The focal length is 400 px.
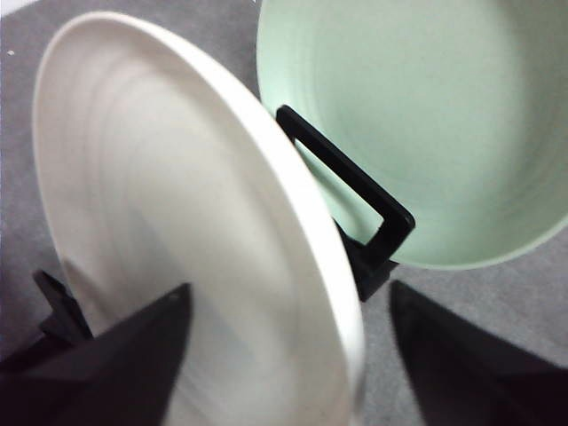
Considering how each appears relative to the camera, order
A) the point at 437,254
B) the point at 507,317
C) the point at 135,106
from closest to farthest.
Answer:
1. the point at 135,106
2. the point at 437,254
3. the point at 507,317

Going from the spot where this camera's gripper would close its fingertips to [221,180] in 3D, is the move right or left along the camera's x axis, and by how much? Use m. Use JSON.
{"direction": "left", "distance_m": 0.022}

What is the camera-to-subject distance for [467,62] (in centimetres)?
19.6

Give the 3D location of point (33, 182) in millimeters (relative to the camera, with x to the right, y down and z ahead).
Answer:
(-199, -24, 313)

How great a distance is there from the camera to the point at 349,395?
0.098 metres

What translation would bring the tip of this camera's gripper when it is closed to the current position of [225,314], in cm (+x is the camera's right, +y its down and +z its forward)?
(-2.3, 0.9, 1.2)

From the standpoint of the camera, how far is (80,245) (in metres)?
0.214

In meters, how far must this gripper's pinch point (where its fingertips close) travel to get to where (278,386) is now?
0.033

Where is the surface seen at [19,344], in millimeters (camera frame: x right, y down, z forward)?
(-171, 83, 254)

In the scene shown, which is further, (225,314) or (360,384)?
(225,314)

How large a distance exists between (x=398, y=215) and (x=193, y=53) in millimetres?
145

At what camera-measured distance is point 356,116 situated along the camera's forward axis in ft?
0.837

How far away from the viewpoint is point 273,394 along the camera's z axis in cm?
14.0

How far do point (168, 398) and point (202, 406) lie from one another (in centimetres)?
5.6

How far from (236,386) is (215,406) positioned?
0.017m

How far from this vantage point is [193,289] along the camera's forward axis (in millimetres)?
153

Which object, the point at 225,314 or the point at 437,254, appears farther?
the point at 437,254

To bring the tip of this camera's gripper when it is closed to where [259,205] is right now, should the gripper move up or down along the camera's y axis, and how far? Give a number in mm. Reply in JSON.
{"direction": "up", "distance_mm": 29}

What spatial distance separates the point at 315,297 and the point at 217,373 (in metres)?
0.070

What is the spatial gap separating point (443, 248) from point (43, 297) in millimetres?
261

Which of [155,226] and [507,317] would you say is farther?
[507,317]

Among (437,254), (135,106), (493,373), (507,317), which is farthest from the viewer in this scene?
(507,317)

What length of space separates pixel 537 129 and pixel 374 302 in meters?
0.148

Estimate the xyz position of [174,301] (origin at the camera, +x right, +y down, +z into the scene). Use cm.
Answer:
(-3.3, 2.5, 11.5)

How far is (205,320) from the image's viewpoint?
0.152 m

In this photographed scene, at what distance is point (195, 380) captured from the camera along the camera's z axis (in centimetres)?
16.3

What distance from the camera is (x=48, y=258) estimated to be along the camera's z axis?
0.286 metres
